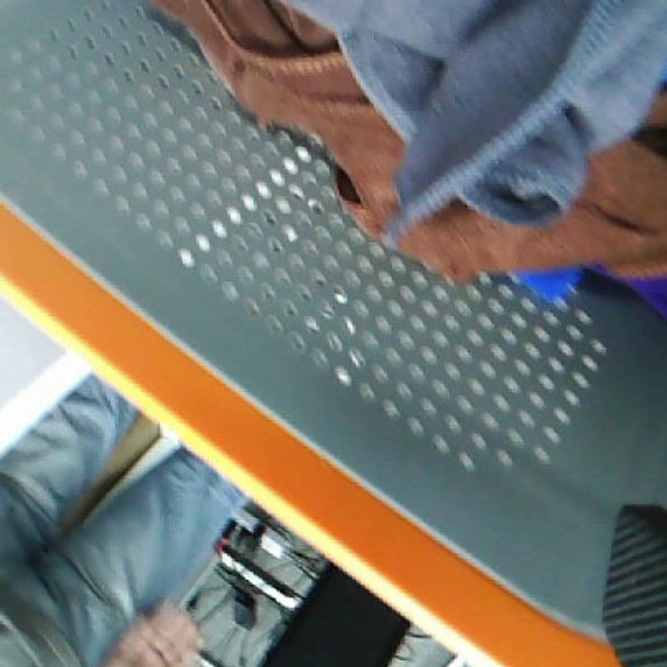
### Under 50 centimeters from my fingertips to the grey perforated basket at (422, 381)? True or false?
True

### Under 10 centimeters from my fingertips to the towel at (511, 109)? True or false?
False

